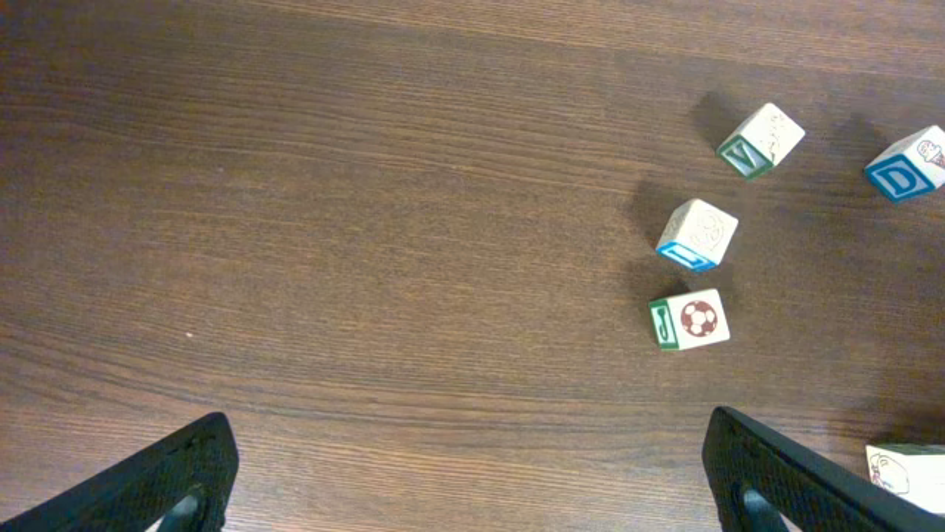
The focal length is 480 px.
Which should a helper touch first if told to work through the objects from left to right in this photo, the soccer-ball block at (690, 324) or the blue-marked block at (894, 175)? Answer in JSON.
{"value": "the soccer-ball block"}
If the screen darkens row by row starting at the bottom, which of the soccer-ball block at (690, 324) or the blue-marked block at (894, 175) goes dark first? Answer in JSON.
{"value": "the soccer-ball block"}
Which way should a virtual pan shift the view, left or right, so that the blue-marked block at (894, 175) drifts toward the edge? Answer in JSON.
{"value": "left"}
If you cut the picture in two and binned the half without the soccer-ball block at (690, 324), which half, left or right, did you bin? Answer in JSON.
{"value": "left"}
